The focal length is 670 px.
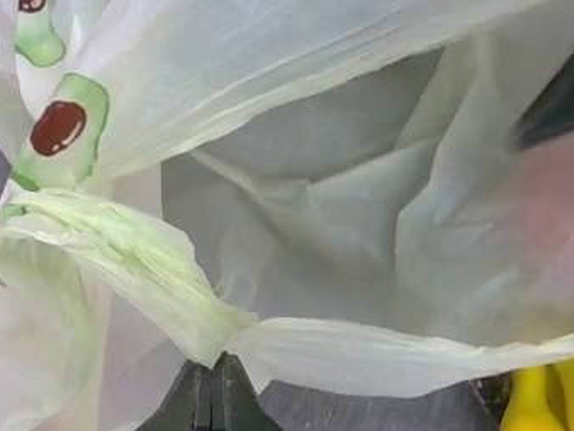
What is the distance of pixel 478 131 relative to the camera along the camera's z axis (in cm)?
34.1

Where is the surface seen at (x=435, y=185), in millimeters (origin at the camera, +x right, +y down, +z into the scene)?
(75, -14, 351)

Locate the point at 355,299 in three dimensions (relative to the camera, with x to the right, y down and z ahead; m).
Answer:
(0.037, 0.046, 0.367)

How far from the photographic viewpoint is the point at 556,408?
12.44 inches

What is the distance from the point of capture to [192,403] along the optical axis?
0.111 metres

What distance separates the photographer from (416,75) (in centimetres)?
40.0

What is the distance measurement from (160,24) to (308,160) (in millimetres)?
238

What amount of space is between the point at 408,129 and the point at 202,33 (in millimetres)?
238

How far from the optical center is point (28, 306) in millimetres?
161

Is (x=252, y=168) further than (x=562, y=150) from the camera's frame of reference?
Yes

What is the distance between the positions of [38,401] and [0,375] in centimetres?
1.2

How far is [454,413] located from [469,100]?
0.168 meters

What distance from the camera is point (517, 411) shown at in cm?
31.9

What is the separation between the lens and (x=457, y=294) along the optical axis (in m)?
0.327

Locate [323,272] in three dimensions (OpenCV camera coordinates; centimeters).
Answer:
(2.0, 3.3, 37.8)

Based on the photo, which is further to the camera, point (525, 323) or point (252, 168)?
point (252, 168)

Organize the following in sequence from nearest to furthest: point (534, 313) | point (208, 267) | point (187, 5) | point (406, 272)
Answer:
point (187, 5) → point (534, 313) → point (406, 272) → point (208, 267)

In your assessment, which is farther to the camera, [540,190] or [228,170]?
[228,170]

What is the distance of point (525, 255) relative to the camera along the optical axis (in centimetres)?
31.6

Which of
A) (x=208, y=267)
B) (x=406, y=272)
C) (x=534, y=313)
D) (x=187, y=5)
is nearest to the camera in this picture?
(x=187, y=5)

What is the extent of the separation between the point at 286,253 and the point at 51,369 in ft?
0.762

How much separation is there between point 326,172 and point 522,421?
0.564 ft

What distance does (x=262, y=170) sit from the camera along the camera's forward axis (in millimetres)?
402
